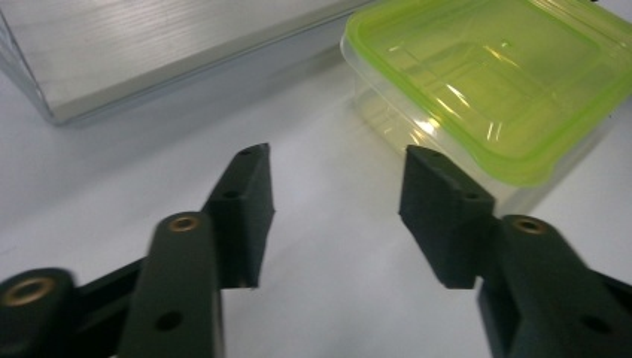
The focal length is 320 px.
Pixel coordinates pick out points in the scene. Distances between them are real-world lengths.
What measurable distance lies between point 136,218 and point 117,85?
0.072m

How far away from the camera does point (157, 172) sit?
16.0cm

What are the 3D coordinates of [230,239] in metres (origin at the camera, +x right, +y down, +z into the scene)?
(-0.021, 0.015, 0.080)

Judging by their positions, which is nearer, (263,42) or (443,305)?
(443,305)

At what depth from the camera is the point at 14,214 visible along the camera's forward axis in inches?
5.58

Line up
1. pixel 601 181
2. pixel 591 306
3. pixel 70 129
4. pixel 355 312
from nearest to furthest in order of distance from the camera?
pixel 591 306 < pixel 355 312 < pixel 70 129 < pixel 601 181

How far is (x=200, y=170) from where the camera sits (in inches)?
6.40

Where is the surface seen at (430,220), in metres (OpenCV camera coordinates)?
(0.032, 0.012, 0.091)

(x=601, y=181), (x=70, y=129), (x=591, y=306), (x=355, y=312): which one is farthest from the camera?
(x=601, y=181)

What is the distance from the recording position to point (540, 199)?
17.8 centimetres

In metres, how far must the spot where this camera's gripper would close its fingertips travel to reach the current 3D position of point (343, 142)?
0.076

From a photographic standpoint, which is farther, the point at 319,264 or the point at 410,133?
the point at 410,133

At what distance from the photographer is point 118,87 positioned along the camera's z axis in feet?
0.548

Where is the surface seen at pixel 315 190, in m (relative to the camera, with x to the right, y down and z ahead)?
(-0.001, 0.005, 0.164)

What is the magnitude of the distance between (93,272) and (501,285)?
14.8 cm

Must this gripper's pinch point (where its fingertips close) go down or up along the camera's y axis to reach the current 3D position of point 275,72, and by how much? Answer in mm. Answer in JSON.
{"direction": "up", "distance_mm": 62}

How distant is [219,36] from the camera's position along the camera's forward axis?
191mm

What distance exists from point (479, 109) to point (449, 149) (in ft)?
0.281

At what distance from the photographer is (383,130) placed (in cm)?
18.9

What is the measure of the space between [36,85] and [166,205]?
0.090 metres

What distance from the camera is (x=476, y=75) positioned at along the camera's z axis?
20.9 centimetres

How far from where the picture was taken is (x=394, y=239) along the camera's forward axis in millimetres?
156

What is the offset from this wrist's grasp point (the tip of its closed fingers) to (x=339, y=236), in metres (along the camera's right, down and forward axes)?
(0.006, 0.032, 0.046)

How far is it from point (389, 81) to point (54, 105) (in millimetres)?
159

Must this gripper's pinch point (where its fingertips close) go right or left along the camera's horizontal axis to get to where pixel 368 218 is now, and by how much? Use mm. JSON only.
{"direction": "right", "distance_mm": 21}

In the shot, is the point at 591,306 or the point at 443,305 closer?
the point at 591,306

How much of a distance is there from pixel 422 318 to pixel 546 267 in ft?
0.294
